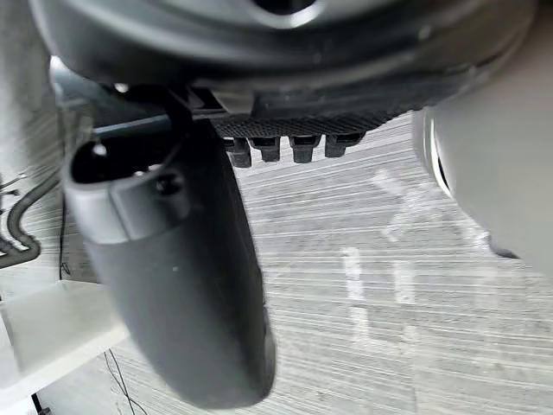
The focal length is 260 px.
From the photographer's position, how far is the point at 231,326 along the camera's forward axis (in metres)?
0.058

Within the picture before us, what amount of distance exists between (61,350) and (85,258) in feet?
2.337

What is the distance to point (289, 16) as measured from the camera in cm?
3.8

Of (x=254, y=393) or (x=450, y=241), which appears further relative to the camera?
(x=450, y=241)

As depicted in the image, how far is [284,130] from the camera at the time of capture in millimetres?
90

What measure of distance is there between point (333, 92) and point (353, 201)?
1.952 ft

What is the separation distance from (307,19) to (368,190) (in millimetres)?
598

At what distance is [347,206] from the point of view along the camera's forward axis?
0.632 metres

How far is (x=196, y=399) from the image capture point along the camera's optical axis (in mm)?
65

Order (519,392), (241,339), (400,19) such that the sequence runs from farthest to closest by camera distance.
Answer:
(519,392) → (241,339) → (400,19)

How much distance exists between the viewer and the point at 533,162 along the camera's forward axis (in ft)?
0.261

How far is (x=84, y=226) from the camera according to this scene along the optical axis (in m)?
0.043

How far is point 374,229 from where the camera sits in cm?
61.2

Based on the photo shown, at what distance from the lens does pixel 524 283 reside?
1.616 ft

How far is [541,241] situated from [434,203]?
0.502 m

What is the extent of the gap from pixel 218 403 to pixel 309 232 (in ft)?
2.079

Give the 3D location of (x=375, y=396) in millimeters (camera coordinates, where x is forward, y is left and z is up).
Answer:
(698, -251, -494)

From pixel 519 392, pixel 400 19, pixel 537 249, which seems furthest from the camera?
pixel 519 392

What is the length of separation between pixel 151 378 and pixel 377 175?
4.797 ft

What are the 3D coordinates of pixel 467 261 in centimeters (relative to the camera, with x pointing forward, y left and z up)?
(53.1, -38.1, -10.0)

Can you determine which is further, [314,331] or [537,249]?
[314,331]

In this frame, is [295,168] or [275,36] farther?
[295,168]

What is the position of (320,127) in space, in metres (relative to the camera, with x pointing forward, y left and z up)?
(0.090, -0.014, 0.029)
